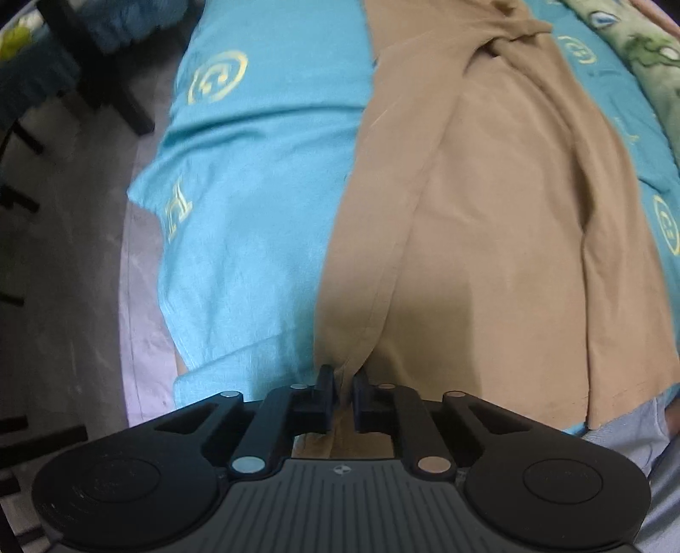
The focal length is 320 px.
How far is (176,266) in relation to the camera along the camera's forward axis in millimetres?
230

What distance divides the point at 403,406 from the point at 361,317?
0.076 meters

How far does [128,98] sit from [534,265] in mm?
917

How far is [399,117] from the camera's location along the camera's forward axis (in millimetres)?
190

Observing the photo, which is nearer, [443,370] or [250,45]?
[443,370]

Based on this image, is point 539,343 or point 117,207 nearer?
point 539,343

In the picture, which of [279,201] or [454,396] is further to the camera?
[279,201]

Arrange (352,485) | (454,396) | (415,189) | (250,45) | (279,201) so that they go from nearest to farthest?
(352,485) → (454,396) → (415,189) → (279,201) → (250,45)

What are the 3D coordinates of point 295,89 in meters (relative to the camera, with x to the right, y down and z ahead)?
(-0.041, -0.177, 0.228)

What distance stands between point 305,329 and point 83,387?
29.86 inches

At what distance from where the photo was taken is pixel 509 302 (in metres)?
0.192

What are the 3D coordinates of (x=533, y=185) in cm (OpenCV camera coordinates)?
(14.8, -8.6, 20.4)

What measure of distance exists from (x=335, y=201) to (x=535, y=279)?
15.1 centimetres

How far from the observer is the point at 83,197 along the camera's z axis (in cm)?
65.9

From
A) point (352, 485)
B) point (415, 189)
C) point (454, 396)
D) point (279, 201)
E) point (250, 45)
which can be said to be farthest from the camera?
point (250, 45)

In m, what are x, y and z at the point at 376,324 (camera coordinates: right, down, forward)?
(0.017, 0.015, 0.165)

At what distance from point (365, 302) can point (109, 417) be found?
0.751 meters

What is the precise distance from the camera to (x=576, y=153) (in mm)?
197

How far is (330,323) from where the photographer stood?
6.32 inches

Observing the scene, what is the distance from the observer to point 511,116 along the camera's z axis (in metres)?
0.211

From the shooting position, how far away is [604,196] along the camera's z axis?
181mm

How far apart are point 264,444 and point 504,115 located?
0.284 meters

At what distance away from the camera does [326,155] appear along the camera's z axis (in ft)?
0.712
